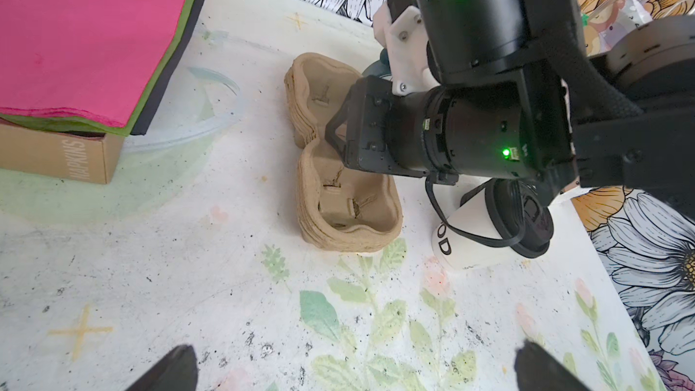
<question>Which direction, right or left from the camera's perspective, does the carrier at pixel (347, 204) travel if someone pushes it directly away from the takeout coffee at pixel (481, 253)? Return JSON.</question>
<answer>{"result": "left"}</answer>
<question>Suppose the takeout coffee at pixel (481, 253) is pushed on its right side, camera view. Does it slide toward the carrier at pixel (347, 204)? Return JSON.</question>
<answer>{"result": "yes"}</answer>
